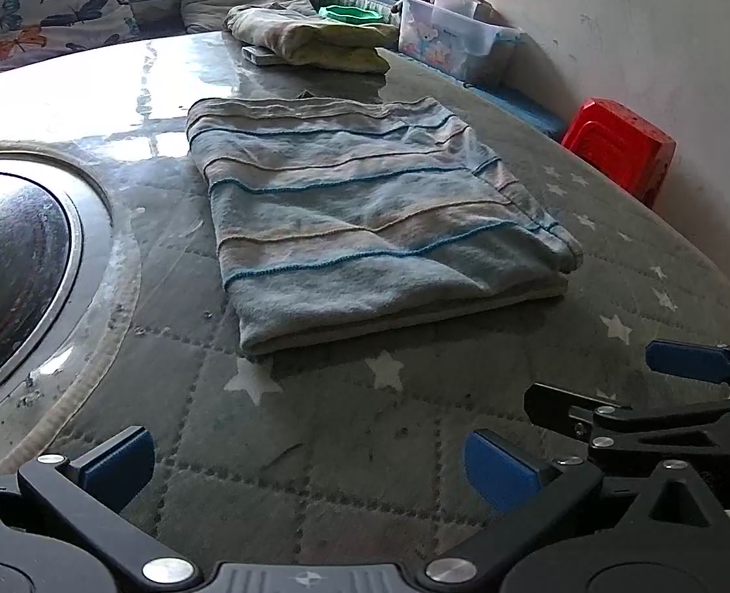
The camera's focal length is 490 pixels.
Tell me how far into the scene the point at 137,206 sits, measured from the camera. From where the picture was taken, the point at 137,206 is about 10.5 inches away.
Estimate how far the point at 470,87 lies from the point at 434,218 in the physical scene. The real-world distance between the point at 434,218 and the point at 470,87 is approximately 60.7 inches.
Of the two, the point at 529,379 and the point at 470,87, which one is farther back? Out of the point at 529,379 and the point at 470,87, the one further from the camera is the point at 470,87.
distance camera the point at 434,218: The point at 434,218 lies at roughly 10.6 inches from the camera.
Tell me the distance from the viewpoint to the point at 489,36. The depth of the point at 489,36 is 59.4 inches.
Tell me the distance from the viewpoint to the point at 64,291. Judging by eye, the point at 64,291 is 8.4 inches from the camera.
